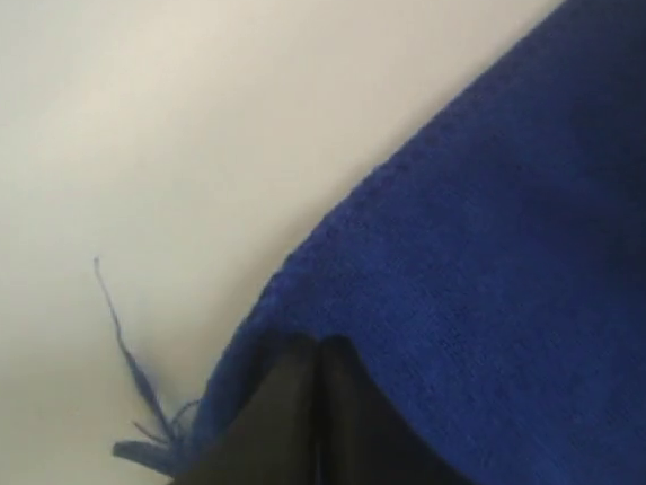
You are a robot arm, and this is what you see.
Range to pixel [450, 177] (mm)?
about 138 mm

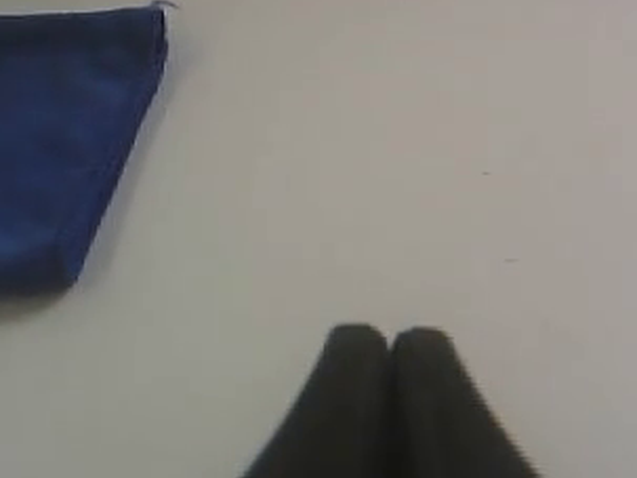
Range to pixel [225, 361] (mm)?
about 342 mm

